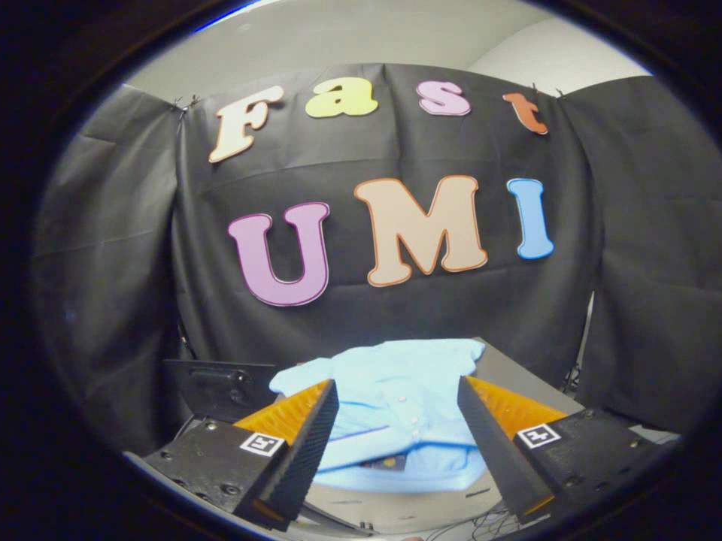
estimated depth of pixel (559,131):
57 cm.
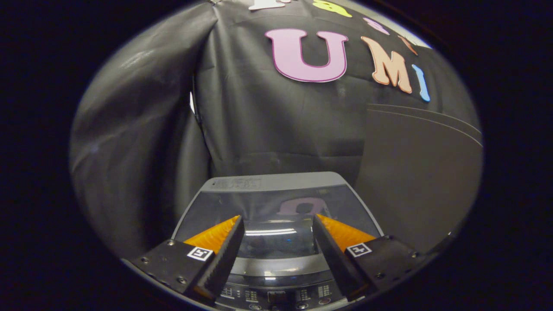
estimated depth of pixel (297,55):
29 cm.
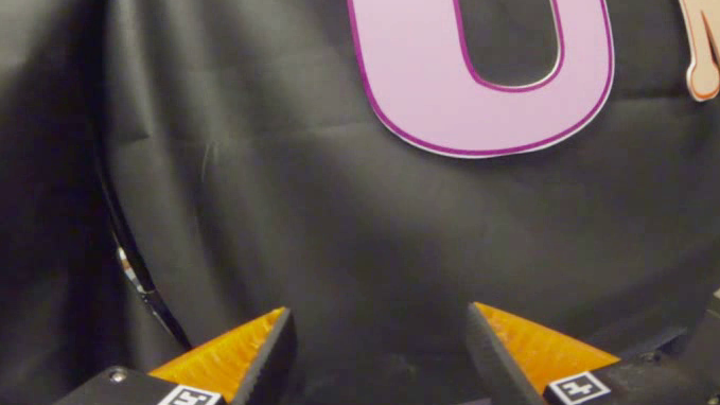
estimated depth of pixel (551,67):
26 cm.
